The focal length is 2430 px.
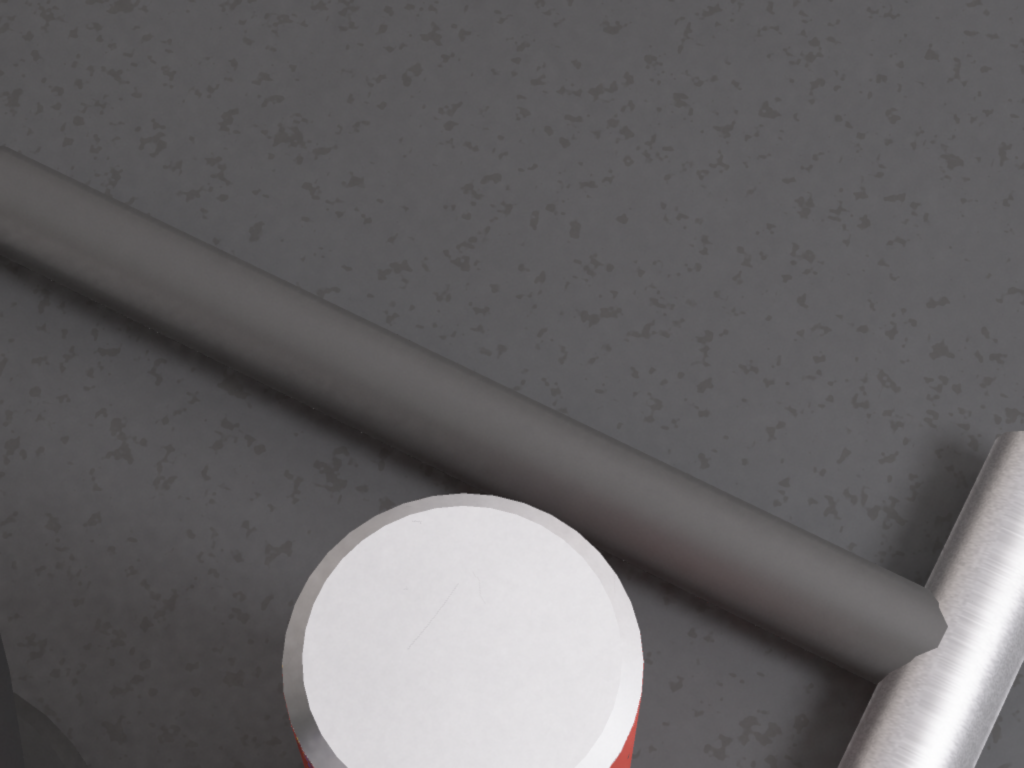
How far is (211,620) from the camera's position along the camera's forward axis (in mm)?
571

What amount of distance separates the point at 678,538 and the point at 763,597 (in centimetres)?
2.3

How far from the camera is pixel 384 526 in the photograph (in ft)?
1.478

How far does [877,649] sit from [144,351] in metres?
0.193

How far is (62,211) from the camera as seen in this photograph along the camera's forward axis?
0.586 metres

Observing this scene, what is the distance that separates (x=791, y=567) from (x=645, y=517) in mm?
35

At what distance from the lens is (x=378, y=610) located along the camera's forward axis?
1.456 ft

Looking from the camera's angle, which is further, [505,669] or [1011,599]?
[1011,599]

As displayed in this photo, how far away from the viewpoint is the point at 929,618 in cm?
54.4

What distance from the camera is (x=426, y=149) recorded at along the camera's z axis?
62.1 cm

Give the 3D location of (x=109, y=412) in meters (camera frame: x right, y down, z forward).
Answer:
(-0.098, 0.007, 0.592)

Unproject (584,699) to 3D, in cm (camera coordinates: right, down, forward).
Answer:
(1.3, 5.7, 43.7)

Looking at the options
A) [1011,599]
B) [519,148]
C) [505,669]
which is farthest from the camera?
[519,148]

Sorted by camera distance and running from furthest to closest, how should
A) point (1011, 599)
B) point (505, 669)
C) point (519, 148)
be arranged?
point (519, 148) → point (1011, 599) → point (505, 669)

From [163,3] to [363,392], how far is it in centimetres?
13.6

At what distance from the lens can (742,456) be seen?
58.7 cm

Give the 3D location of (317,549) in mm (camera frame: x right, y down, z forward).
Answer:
(-46, 39, 578)

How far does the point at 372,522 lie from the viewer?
454 mm

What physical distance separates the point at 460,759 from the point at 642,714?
0.135 m

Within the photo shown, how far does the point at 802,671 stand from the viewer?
0.565 metres

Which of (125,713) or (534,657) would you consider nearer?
(534,657)

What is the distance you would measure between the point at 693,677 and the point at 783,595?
3.3cm
